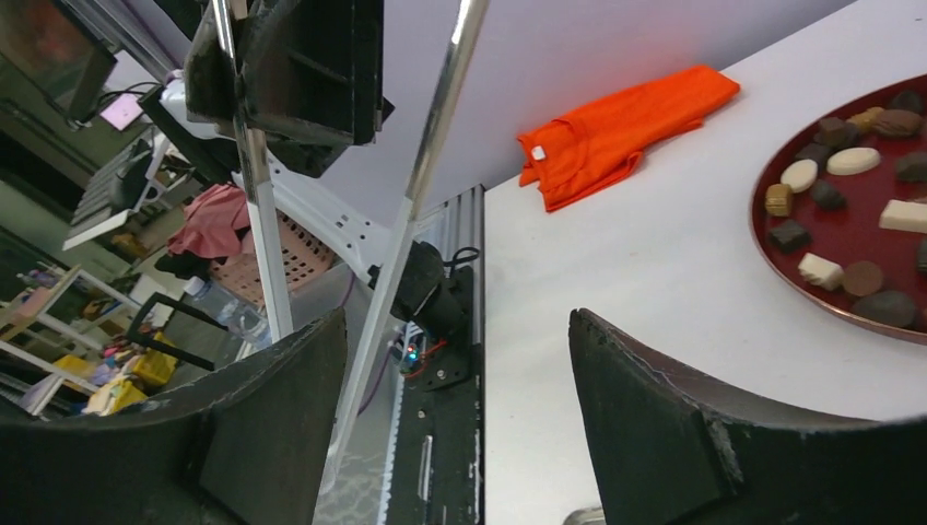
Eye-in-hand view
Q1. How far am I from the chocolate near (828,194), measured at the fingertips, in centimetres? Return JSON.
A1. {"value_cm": 44.8}

